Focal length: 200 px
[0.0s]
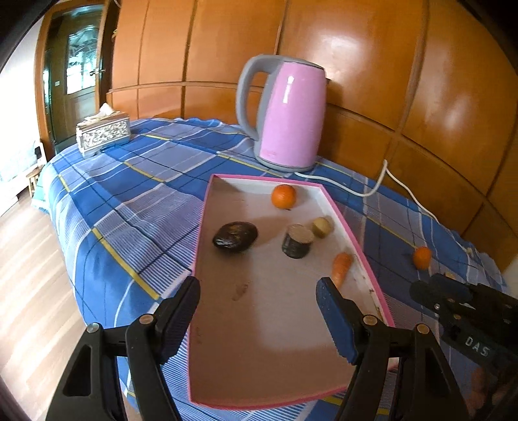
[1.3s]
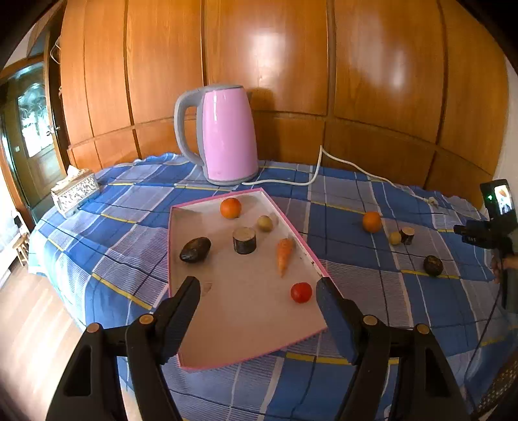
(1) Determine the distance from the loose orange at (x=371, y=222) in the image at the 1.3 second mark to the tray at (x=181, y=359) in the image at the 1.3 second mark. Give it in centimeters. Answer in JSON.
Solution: {"value_cm": 36.2}
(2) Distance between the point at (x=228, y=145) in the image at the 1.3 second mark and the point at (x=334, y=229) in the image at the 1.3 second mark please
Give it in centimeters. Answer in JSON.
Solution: {"value_cm": 28.8}
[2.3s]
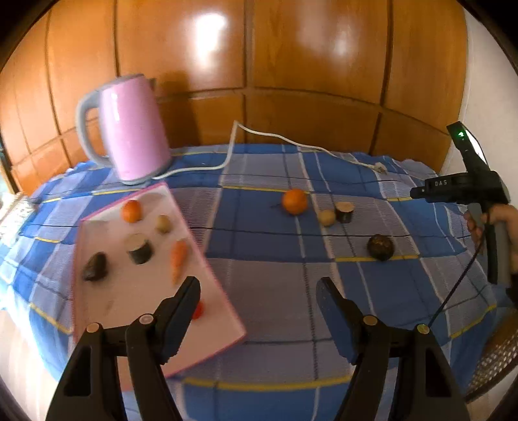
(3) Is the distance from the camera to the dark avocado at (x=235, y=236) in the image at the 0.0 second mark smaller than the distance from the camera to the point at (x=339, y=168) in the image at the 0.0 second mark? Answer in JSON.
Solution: {"value": true}
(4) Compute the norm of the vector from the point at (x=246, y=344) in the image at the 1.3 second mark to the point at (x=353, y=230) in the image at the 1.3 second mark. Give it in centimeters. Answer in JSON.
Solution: {"value_cm": 27.8}
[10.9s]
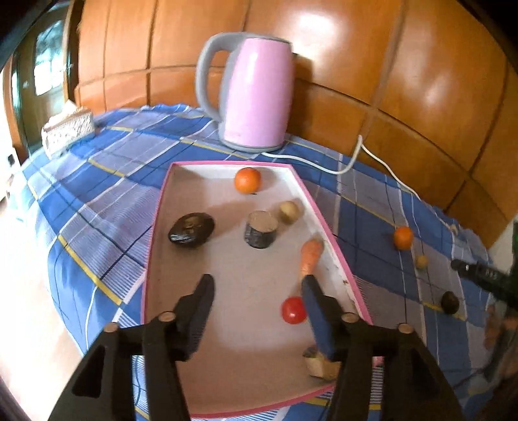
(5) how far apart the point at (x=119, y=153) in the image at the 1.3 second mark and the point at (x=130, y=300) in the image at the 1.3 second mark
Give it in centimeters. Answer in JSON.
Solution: {"value_cm": 85.3}
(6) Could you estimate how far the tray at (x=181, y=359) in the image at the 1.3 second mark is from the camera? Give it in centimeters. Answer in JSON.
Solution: {"value_cm": 15.9}
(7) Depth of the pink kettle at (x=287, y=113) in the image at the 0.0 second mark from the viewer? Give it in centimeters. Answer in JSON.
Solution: {"value_cm": 33.5}
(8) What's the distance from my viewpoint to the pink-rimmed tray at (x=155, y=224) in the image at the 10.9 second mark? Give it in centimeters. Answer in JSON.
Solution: {"value_cm": 18.3}
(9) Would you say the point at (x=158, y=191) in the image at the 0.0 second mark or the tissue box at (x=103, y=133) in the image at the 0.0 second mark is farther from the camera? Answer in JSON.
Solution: {"value": "tissue box at (x=103, y=133) in the image at the 0.0 second mark"}
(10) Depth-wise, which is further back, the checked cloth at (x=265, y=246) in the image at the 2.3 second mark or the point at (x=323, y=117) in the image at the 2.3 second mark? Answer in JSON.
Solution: {"value": "point at (x=323, y=117) in the image at the 2.3 second mark"}
